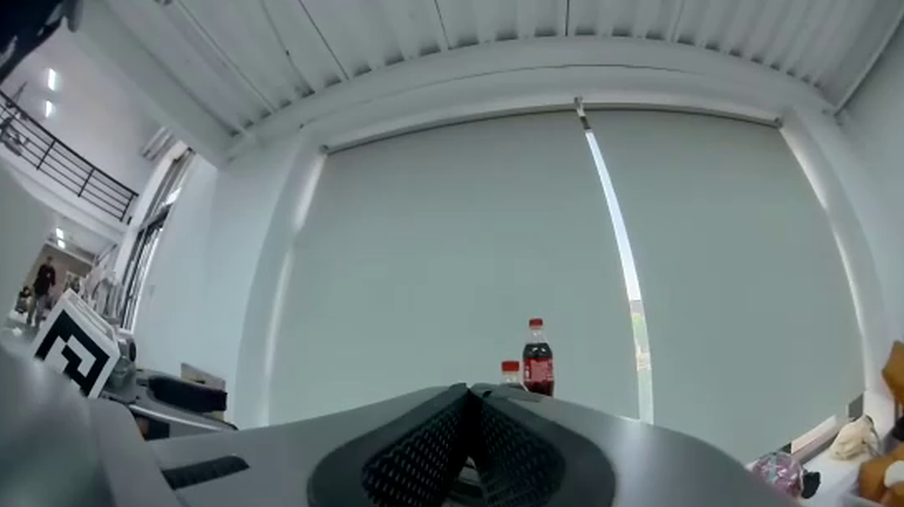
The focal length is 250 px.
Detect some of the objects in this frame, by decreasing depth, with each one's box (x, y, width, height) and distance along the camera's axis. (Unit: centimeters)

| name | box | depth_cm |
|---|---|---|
| grey roller blind | [270, 113, 367, 309] | 109.9 |
| cola bottle with red cap | [522, 318, 32, 78] | 45.9 |

